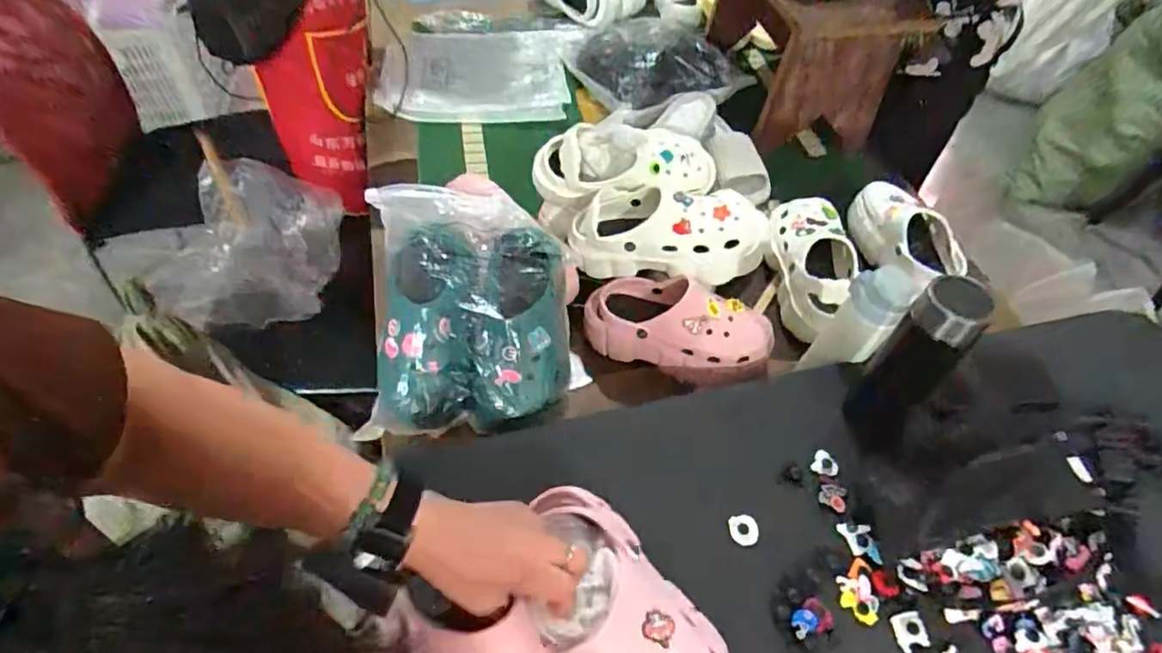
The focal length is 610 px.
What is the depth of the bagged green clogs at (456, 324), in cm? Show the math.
Edges: (435, 185), (435, 433)
Physical size ≈ 32.1 cm
Apparent size = 433 − 185 = 248 px
Depth = focal length × physical size / apparent size = 610 × 32.1 / 248 = 79.0 cm
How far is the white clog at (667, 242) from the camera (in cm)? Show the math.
Edges: (568, 232), (769, 240)
Physical size ≈ 28.3 cm
Apparent size = √((769 − 568)² + (240 − 232)²) = 201 px
Depth = focal length × physical size / apparent size = 610 × 28.3 / 201 = 85.9 cm
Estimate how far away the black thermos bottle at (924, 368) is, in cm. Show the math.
Edges: (983, 283), (855, 440)
Physical size ≈ 20.7 cm
Apparent size = √((983 − 855)² + (440 − 283)²) = 203 px
Depth = focal length × physical size / apparent size = 610 × 20.7 / 203 = 62.2 cm
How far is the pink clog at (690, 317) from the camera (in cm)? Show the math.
Edges: (583, 322), (770, 322)
Physical size ≈ 26.0 cm
Apparent size = 770 − 583 = 187 px
Depth = focal length × physical size / apparent size = 610 × 26.0 / 187 = 84.8 cm
